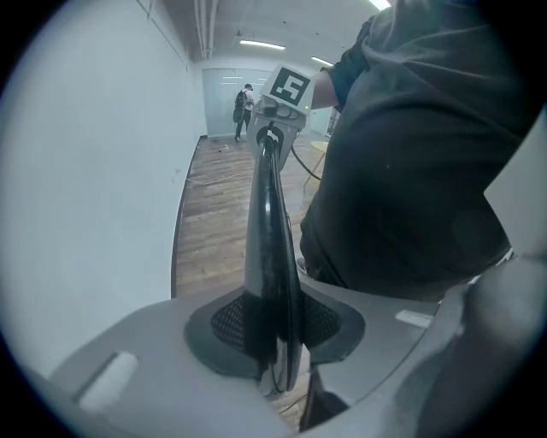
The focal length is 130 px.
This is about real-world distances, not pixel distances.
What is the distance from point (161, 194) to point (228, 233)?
74.5 cm

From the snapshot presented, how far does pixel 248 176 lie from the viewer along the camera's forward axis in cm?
205.5

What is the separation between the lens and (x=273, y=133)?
8.79 inches

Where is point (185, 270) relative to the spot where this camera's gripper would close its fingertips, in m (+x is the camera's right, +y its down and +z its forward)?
(-0.750, 0.413, 0.830)

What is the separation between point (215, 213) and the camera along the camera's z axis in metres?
1.434

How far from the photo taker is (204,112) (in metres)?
3.132

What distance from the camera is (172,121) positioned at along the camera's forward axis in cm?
124.7

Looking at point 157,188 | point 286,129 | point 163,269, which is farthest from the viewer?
point 157,188

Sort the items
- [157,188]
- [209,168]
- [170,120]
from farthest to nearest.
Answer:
[209,168]
[170,120]
[157,188]

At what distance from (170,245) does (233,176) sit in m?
1.427

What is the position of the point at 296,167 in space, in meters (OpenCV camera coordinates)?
(0.463, -0.976, 2.459)

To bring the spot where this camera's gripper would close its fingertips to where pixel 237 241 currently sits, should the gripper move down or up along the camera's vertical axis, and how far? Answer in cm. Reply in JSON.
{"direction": "down", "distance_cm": 19.0}

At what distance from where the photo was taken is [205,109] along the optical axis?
3088 mm

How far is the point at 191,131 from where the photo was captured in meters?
2.319

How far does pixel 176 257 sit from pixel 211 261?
35.0 centimetres

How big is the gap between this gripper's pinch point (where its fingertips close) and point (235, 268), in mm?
1040

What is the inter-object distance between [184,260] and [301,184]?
1848 millimetres

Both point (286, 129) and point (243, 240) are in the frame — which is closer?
point (286, 129)

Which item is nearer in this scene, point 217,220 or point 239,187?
point 217,220

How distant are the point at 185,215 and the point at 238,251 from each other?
0.836 m

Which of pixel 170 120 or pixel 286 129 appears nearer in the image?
pixel 286 129

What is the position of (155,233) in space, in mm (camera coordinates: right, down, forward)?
(-874, 132, 764)

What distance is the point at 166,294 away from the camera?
2.184 ft

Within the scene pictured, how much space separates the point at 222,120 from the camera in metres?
3.505

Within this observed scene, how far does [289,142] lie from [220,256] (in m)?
1.105

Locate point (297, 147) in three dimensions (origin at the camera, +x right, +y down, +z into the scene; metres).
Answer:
(0.696, -1.982, 3.444)
